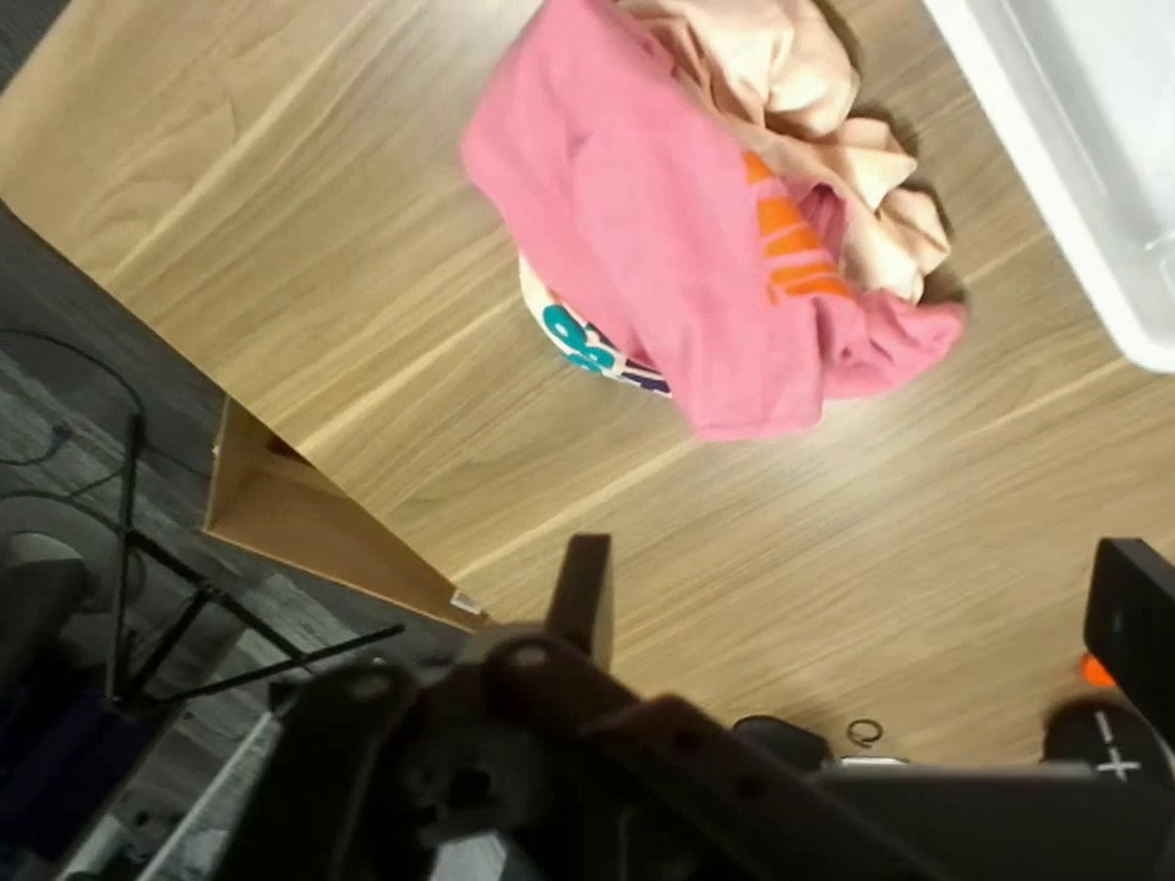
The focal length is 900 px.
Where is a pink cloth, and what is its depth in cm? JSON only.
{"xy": [613, 173], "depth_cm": 45.1}
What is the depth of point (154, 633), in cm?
210.7
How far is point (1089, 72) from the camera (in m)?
0.483
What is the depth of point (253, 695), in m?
2.339
